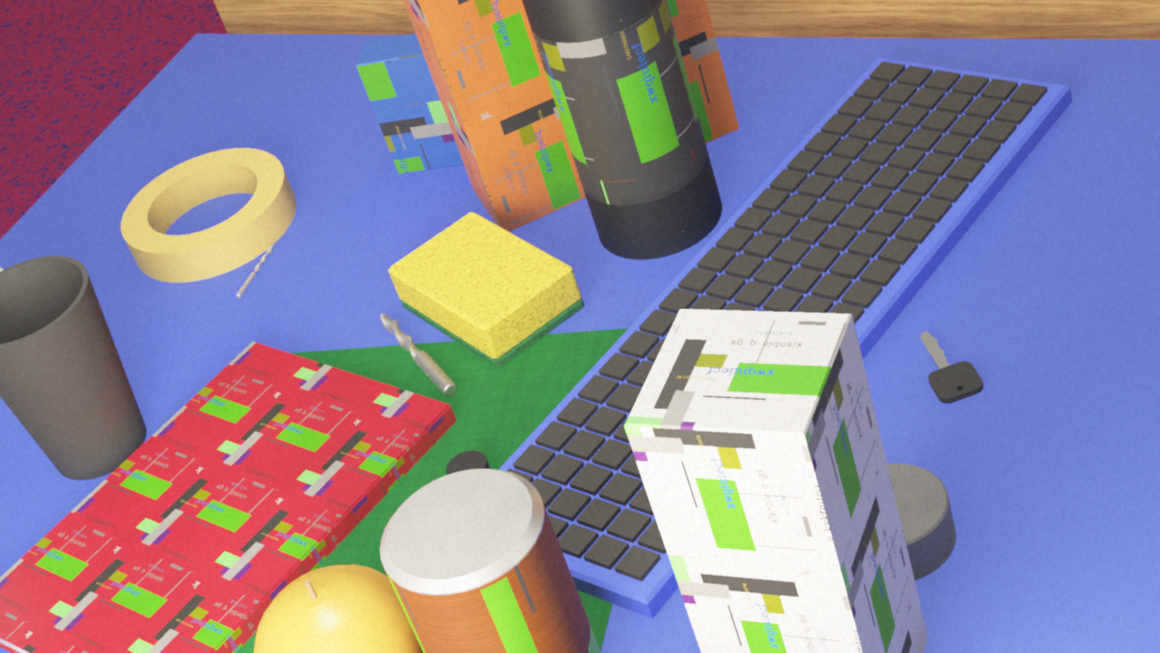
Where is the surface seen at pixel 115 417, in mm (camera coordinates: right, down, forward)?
(-262, 51, 1119)

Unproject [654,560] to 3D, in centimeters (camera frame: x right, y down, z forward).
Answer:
(3.5, 11.0, 93.9)

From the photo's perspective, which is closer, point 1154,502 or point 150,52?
point 1154,502

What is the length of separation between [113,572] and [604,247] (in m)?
0.34

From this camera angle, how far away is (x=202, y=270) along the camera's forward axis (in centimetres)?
126.0

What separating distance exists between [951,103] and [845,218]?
115 mm

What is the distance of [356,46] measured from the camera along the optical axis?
1.45m

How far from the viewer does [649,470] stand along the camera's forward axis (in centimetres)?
76.5

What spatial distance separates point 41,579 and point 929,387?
478 millimetres

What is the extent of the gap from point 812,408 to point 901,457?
0.26 m

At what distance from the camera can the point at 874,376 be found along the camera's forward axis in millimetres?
1024

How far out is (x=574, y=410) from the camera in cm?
104.0

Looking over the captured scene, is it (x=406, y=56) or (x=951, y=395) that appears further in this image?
(x=406, y=56)

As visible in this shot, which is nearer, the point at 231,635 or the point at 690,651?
the point at 690,651

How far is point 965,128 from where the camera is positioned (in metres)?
1.14

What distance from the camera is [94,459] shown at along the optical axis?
3.687 ft

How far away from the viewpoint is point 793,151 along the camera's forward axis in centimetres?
117.5
